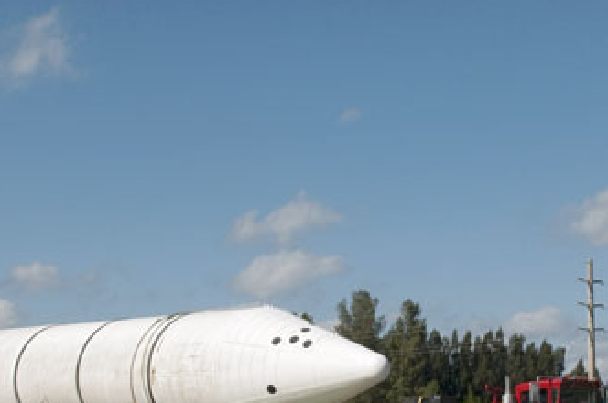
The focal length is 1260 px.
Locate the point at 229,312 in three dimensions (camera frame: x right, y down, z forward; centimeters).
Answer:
(-191, 286, 3244)

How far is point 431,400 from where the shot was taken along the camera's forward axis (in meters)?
28.3

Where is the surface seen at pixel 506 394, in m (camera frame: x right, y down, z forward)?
(4.38, 4.18, 27.12)

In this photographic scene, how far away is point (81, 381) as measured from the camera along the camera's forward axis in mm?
33667

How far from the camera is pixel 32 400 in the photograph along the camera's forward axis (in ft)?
116

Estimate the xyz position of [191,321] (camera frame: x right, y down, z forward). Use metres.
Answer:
(-2.92, 3.11, 32.58)

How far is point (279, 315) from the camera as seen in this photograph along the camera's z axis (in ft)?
104

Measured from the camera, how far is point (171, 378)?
31.4 meters

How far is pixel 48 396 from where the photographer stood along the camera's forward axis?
3464 centimetres

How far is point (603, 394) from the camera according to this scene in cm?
2701

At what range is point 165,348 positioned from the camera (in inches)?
1255

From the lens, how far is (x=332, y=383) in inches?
1158
